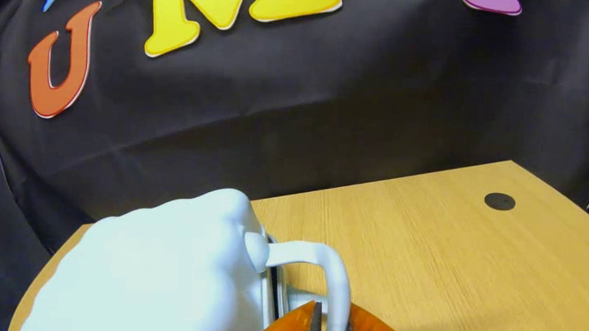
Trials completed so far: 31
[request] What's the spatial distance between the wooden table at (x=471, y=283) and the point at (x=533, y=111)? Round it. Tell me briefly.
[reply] About 46 cm.
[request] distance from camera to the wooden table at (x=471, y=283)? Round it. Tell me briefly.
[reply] Maybe 21 cm.
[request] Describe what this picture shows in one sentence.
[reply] A bulky white object with a curved handle-like part sits on a light wooden table, with orange pieces at the bottom edge and a black cloth decorated with colourful letters behind.
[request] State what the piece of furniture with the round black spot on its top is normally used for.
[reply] It is normally used for holding things at a convenient height while people work or eat.
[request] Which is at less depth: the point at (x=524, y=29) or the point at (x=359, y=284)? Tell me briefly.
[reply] The point at (x=359, y=284) sits closer.
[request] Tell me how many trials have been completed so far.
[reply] So far, 31 trials have been completed.
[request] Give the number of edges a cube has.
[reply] Twelve edges
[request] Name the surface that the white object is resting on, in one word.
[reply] Table
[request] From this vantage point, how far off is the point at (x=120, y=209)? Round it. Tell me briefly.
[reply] Depth: 54 cm.
